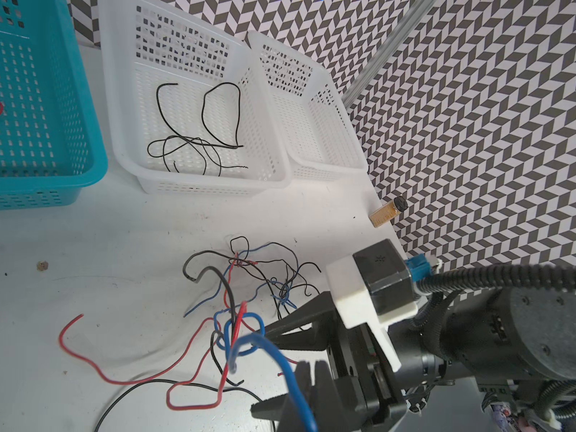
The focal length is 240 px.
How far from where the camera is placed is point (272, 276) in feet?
1.57

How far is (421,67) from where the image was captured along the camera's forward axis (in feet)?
2.33

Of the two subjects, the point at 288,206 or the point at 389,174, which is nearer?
the point at 288,206

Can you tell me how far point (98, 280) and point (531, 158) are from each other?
0.87 m

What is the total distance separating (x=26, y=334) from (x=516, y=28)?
1.00 m

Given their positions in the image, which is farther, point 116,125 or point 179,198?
point 179,198

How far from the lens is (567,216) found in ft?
1.61

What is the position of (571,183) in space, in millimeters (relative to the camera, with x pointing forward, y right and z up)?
(484, 611, 70)

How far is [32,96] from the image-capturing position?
404 mm

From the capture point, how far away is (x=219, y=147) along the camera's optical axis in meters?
0.55

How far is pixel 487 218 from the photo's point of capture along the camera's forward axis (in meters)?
0.60

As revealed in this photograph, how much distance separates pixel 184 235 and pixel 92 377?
0.21 m

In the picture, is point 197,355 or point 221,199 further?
point 221,199

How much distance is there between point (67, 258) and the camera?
0.34 metres

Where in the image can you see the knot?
[233,328]

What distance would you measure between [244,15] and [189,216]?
1.485 ft

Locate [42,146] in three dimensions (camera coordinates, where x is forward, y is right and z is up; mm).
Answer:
(382, -347, 89)

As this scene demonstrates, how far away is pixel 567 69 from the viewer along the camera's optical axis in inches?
19.09
